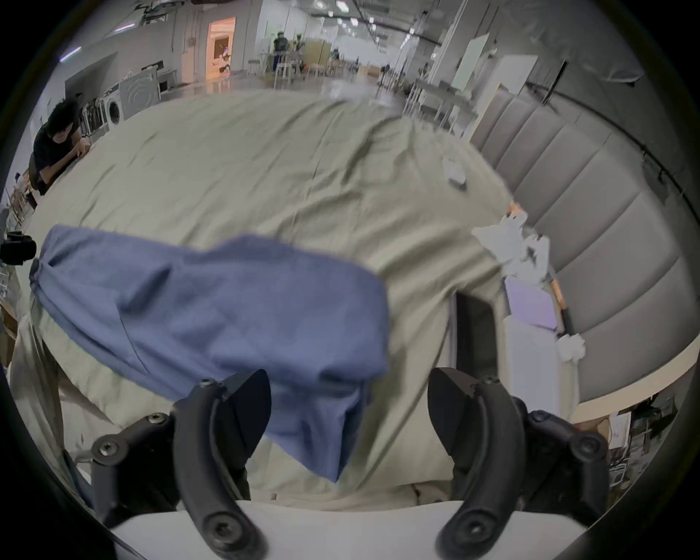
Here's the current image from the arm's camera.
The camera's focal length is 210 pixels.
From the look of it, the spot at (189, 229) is 0.200 m from the camera.
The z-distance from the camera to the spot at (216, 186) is 0.245 m.
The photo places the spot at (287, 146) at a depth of 0.337 m.
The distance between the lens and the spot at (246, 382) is 0.078 m.
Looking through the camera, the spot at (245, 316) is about 0.166 m away.
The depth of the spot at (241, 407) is 0.067 m.
